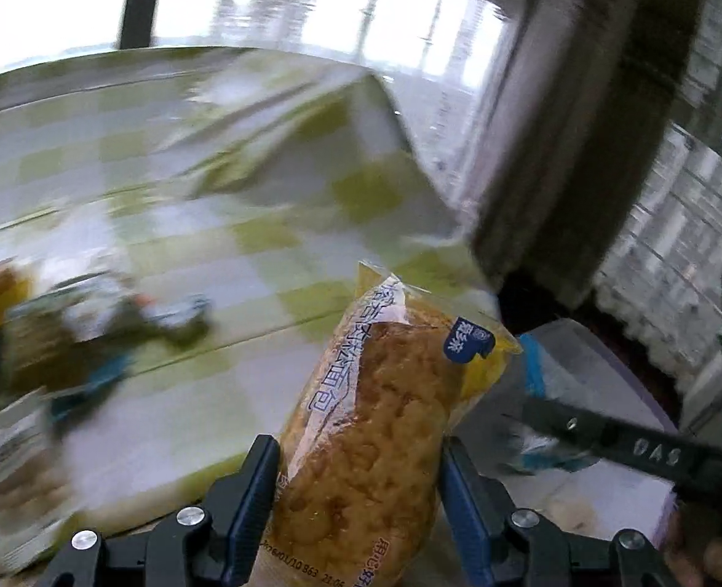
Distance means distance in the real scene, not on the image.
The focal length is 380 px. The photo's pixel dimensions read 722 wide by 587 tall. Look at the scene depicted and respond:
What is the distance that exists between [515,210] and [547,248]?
21.89 inches

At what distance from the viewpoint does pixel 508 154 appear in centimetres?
99.9

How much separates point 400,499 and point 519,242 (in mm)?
1296

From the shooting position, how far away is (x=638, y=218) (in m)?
1.37

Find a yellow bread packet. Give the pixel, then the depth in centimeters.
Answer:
(376, 444), 10.9 centimeters

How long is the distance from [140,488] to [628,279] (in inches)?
74.07

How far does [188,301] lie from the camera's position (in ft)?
0.77

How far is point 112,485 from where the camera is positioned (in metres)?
0.14

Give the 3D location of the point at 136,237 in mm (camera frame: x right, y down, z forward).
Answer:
(-200, -56, 299)

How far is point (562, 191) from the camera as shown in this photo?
140.4 cm

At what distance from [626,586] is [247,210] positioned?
38.8 centimetres

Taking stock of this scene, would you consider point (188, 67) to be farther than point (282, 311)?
Yes

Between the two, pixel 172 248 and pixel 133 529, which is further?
pixel 172 248

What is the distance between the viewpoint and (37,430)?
0.13 meters

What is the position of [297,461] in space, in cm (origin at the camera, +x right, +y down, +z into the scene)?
(-1.9, 5.0, 10.6)

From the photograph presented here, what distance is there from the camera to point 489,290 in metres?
0.36

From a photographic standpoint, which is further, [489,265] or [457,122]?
[489,265]

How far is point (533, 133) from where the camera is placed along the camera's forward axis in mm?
953

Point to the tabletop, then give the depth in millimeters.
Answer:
(129, 209), 328 millimeters
